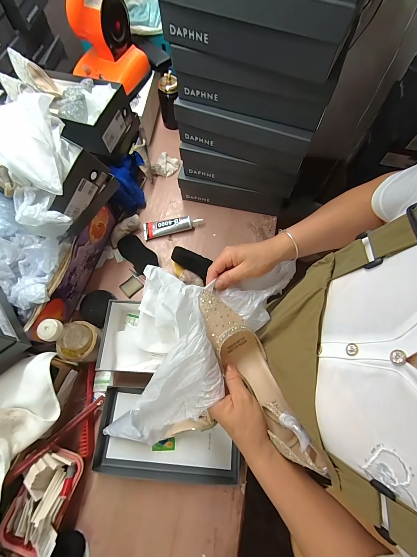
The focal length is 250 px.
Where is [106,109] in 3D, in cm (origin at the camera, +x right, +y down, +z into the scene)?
(-24.8, -41.0, 61.8)

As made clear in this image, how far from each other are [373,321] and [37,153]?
22.38 inches

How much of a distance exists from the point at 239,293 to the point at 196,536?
0.500 meters

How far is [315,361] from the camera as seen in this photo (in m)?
0.274

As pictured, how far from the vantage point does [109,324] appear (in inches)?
24.85

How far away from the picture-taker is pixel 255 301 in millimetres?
406

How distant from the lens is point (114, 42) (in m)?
0.695

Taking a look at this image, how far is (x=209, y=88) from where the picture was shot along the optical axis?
1.628ft

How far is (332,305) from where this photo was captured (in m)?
0.274

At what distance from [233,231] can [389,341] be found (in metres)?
0.583

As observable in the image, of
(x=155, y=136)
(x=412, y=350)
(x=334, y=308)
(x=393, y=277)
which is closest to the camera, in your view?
(x=412, y=350)

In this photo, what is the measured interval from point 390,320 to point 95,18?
3.063 ft

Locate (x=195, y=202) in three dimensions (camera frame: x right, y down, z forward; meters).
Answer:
(-0.041, -0.236, 0.791)

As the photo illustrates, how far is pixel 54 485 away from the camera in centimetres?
48.0

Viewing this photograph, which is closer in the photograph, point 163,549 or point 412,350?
point 412,350

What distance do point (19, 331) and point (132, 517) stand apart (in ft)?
1.423

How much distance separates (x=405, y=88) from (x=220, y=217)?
0.708 metres

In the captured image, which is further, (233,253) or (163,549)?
(163,549)

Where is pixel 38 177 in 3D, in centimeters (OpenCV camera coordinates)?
(-30.5, -18.1, 45.8)

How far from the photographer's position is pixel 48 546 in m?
0.447

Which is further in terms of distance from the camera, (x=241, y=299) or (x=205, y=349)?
(x=241, y=299)

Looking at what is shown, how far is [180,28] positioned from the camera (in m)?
0.420

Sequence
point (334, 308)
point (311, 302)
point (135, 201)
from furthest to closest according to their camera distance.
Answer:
point (135, 201), point (311, 302), point (334, 308)
